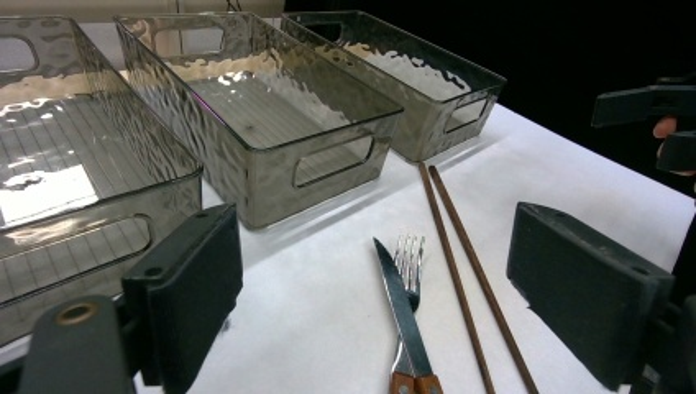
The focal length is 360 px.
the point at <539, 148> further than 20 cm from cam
yep
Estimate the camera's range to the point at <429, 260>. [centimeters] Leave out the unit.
28.7
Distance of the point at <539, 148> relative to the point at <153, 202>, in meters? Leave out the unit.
0.473
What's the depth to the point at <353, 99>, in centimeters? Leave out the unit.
35.2
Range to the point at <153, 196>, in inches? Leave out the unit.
7.3
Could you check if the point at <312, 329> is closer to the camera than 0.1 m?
nope
